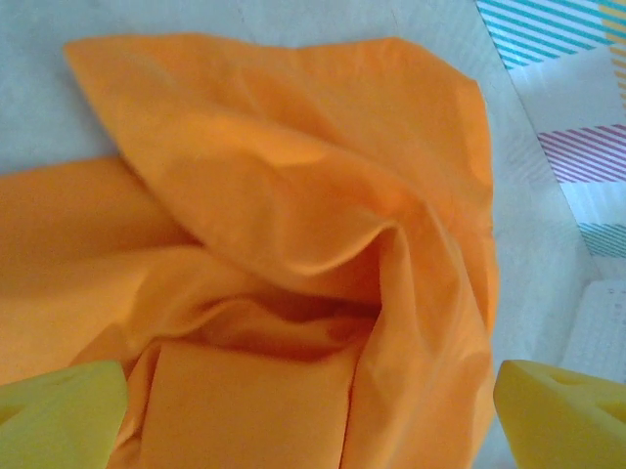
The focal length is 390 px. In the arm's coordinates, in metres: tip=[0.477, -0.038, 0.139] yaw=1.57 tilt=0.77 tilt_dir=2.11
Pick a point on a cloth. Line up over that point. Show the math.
Cloth: at (279, 259)
Spot straight below the gripper: (170, 304)
Error right in the image: about 0.033 m
Error up in the image: about 0.020 m
Image right, in the arm's axes = (cos(yaw), sin(yaw)) = (cos(1.57), sin(1.57)) = (0.001, 1.000)
Image up, in the arm's axes = (-sin(yaw), cos(yaw)) = (-1.000, 0.001)
Move = error right * image right + error up * image up = 0.033 * (0.001, 1.000) + 0.020 * (-1.000, 0.001) = (-0.020, 0.033) m
New position = tip + move = (0.477, -0.038) + (-0.020, 0.033) = (0.457, -0.005) m
Distance to move = sqrt((-0.020)^2 + 0.033^2) = 0.039 m
Already lined up (within 0.02 m)? 0.039 >= 0.02, so no
